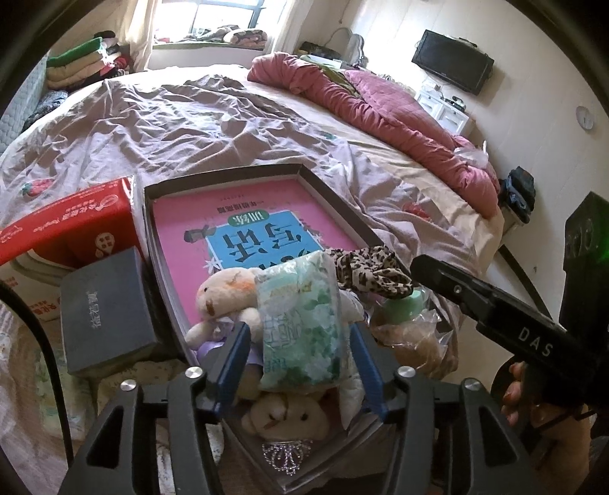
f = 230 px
I'd like the distance from the camera to point column 388, row 174.
1. 88.7 cm
2. 42.5 cm
3. 128.2 cm
4. 61.4 cm
2. 42.5 cm
What distance is point column 445, row 185 from the camera at?
1. 34.0 cm
2. 59.9 cm
3. 11.0 cm
4. 19.4 cm
2. 59.9 cm
Which object, point column 425, row 163 or point column 220, row 441, has more distance to the camera?
1. point column 220, row 441
2. point column 425, row 163
2. point column 425, row 163
How far does point column 244, row 210 lie from the point of view of this shot?
1. 25.9 cm
2. 52.7 cm
1. 25.9 cm
Depth estimate for point column 218, row 440, please.
1. 11.2 cm
2. 3.7 cm
3. 7.8 cm
4. 5.4 cm
1. 11.2 cm
How far does point column 361, row 432 lie from the point of view of this shot?
1. 13.2 cm
2. 30.0 cm
3. 19.9 cm
1. 13.2 cm
